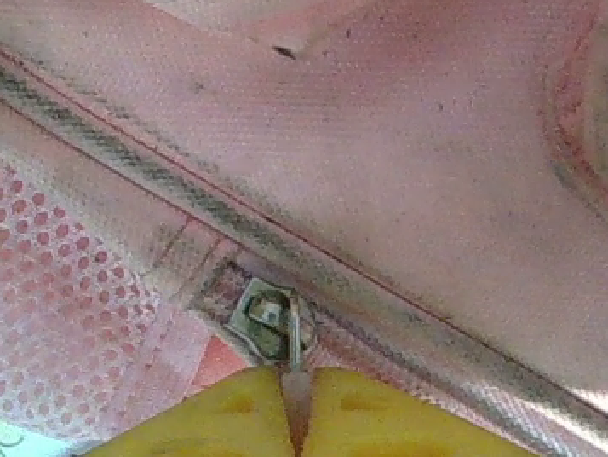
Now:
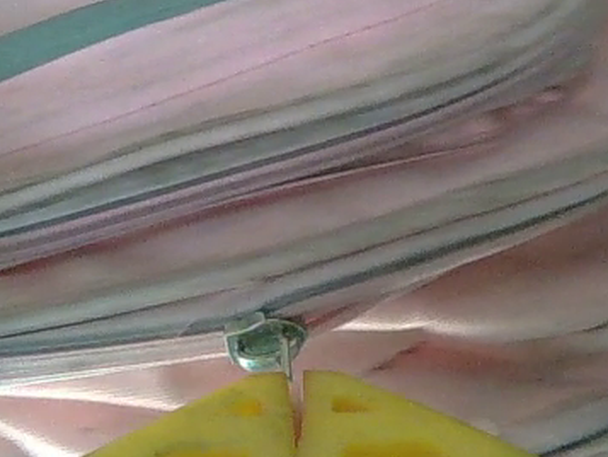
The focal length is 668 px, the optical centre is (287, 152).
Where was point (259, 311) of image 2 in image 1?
moved
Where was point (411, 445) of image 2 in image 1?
on the gripper
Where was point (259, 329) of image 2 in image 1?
moved
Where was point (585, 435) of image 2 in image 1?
out of view
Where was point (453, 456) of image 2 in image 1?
on the gripper
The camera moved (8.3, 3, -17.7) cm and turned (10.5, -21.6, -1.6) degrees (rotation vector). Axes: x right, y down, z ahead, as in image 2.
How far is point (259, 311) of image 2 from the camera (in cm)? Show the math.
In image 1: it moved, so can't triangulate
Depth ≈ 12.4 cm
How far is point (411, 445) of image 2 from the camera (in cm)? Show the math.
In image 1: it moves with the camera, so can't triangulate
Depth ≈ 7.1 cm
